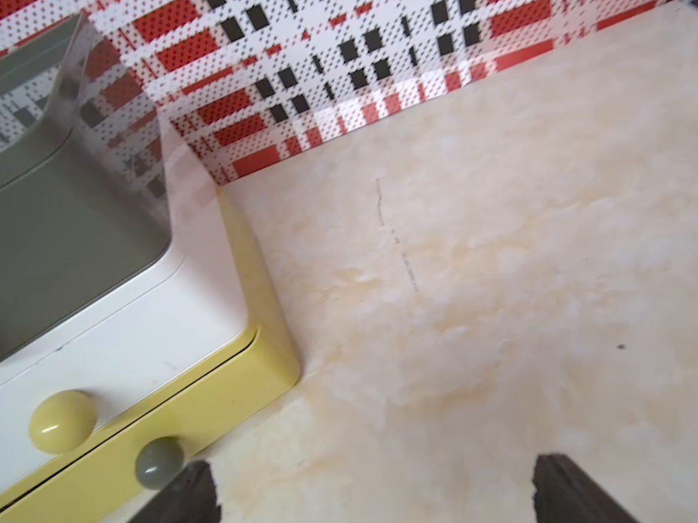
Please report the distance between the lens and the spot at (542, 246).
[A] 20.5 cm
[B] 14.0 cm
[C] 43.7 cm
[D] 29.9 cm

D

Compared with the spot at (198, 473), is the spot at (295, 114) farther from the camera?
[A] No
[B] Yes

B

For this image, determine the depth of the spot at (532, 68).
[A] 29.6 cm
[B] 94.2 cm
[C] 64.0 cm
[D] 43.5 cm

D

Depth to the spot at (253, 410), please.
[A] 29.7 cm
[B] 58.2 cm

A

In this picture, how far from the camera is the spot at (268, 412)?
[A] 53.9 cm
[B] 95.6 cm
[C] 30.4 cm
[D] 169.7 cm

C

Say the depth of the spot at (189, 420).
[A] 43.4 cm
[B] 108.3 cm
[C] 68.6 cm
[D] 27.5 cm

D

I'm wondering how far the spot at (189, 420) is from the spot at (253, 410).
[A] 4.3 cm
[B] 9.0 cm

A

